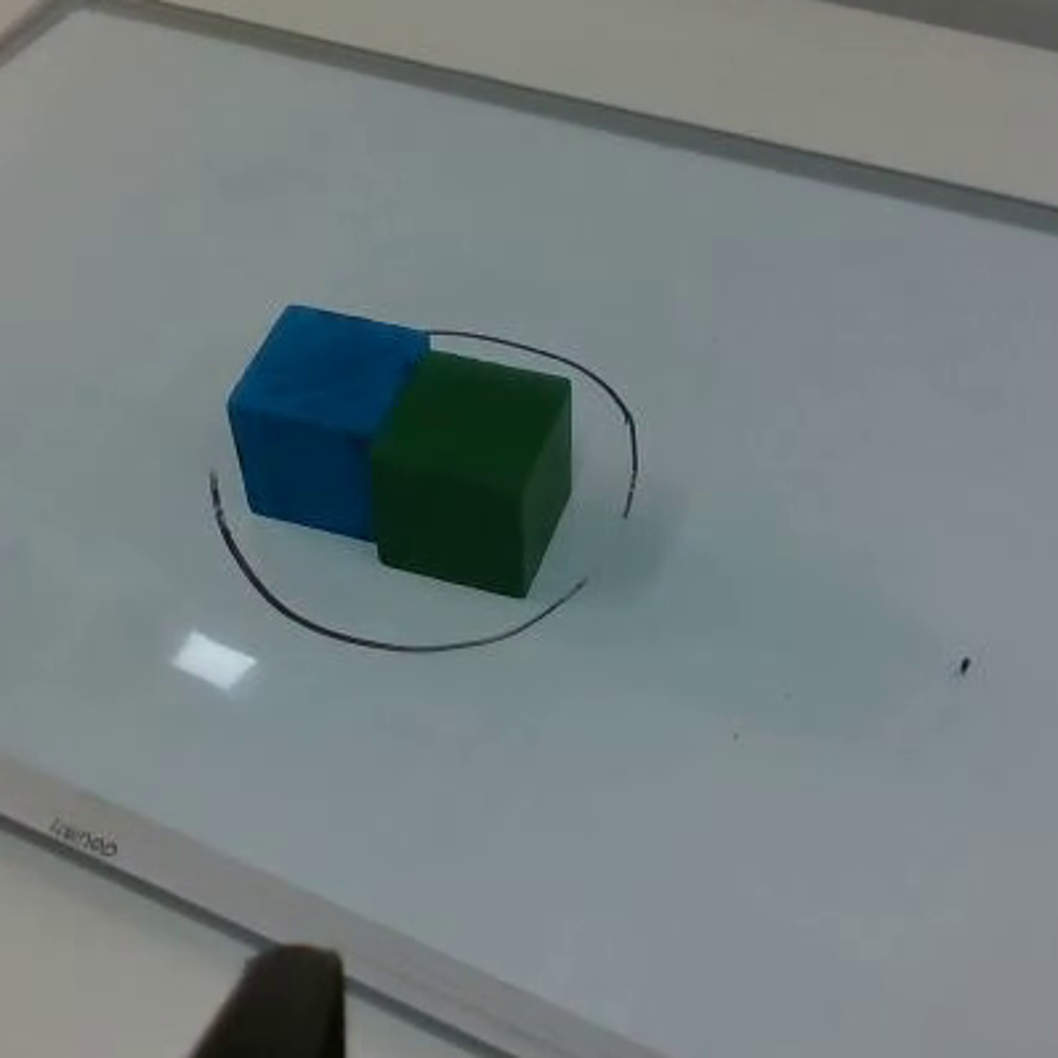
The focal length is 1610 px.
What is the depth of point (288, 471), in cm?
50.0
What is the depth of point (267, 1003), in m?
0.105
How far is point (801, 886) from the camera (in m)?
0.427
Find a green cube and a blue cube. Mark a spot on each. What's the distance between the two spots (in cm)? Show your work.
Green cube: pixel (471, 458), depth ≈ 46.1 cm
Blue cube: pixel (312, 402), depth ≈ 48.3 cm
Gap in the image plane ≈ 5.1 cm
Depth gap = 48.3 − 46.1 = 2.2 cm
Total distance = √(gap in the image plane² + depth gap²) = √(5.1² + 2.2²) = 5.6 cm
